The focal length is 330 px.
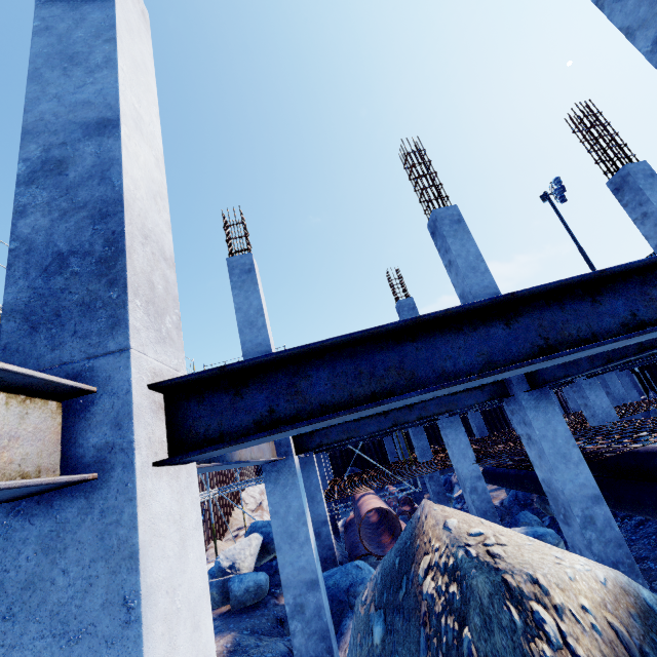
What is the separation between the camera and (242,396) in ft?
5.55

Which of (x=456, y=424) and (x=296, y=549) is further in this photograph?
(x=456, y=424)

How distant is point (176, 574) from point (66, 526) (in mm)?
489

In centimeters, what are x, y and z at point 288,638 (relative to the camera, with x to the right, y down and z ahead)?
(-80, 628, 667)

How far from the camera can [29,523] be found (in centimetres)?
127

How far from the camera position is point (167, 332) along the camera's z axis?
1957mm

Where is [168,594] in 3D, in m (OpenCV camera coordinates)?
(-0.65, 1.08, 1.34)

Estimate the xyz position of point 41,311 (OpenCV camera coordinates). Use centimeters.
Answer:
(-139, -8, 159)

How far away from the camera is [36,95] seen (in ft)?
7.04

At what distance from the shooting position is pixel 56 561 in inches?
48.0

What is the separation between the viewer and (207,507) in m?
15.9

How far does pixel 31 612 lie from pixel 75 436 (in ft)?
1.94

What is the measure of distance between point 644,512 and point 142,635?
30.3 feet

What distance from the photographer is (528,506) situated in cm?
1260

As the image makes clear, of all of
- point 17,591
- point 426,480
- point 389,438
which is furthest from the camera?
point 389,438

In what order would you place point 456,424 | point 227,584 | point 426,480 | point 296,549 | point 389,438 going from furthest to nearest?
1. point 389,438
2. point 426,480
3. point 456,424
4. point 227,584
5. point 296,549

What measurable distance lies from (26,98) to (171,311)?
1.70 metres

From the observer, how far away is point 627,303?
5.95 feet

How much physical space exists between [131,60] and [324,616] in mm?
7250

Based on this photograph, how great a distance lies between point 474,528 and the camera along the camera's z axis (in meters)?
2.91

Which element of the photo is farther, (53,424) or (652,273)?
(652,273)

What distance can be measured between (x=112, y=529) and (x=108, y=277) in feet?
3.70

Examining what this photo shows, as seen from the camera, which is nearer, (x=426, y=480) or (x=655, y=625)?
(x=655, y=625)
